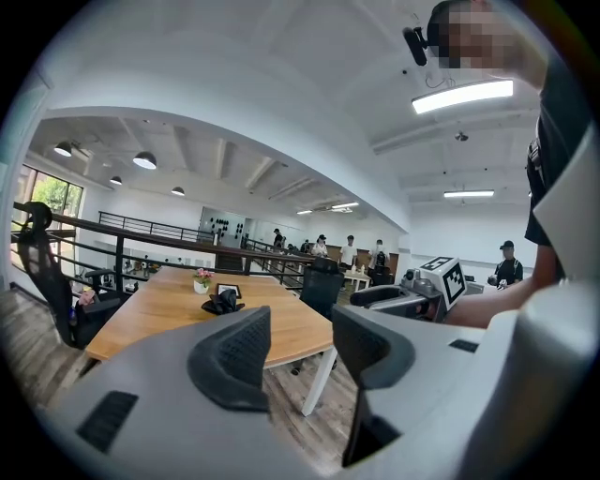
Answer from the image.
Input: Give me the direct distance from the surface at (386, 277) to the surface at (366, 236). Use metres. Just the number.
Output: 3.06
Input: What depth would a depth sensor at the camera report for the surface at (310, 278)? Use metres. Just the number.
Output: 1.69
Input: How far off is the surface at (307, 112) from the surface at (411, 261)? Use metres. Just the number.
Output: 4.73
